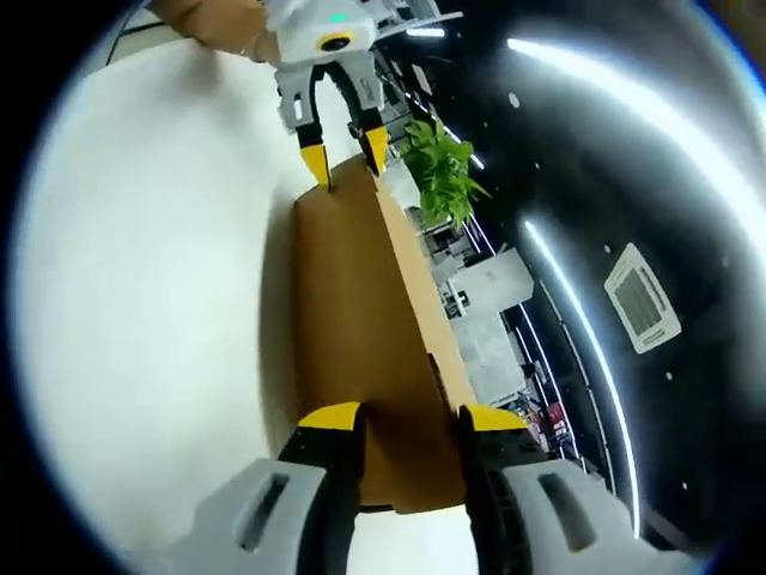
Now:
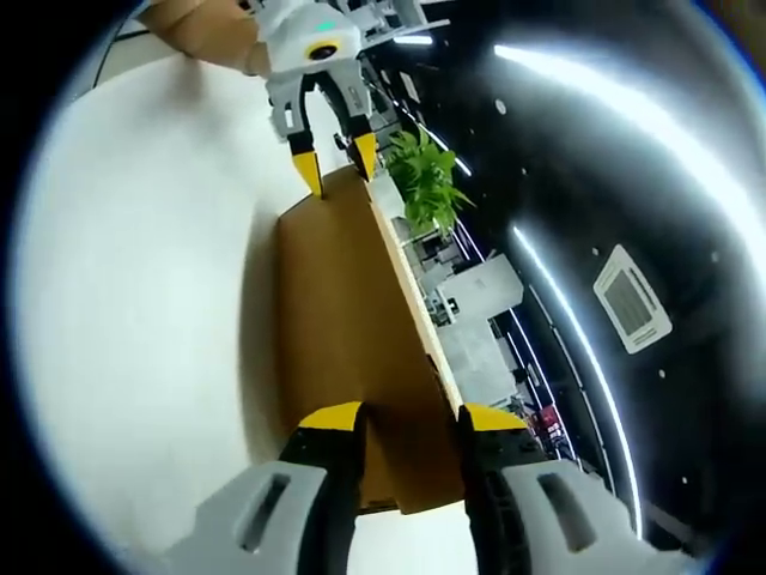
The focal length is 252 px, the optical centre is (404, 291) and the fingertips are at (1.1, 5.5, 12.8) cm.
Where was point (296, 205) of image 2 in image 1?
[308, 192]
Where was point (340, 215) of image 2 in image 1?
[348, 207]
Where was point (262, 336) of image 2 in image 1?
[281, 326]
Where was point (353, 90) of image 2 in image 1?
[365, 82]
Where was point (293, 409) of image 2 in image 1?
[313, 403]
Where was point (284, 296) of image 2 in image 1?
[303, 282]
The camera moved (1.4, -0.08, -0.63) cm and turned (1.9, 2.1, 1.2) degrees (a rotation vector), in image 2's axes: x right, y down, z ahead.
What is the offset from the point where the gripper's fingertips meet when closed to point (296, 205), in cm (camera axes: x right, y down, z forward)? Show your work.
In image 1: (308, 192)
Lens distortion: too large to triangulate
Estimated depth: about 24.9 cm
Right of the camera: about -12.0 cm
Down from the camera: about -9.6 cm
Offset = (right, down, depth) - fingertips = (-12.0, -9.6, 24.9) - (1.1, 5.5, 12.8) = (-13.1, -15.1, 12.1) cm
Between the fingers? no
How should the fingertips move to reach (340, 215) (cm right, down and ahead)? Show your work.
In image 1: (348, 207)
Lens distortion: too large to triangulate
Estimated depth: about 19.5 cm
Right of the camera: about -5.2 cm
Down from the camera: about -6.3 cm
Offset = (right, down, depth) - fingertips = (-5.2, -6.3, 19.5) - (1.1, 5.5, 12.8) = (-6.3, -11.8, 6.7) cm
Between the fingers? no
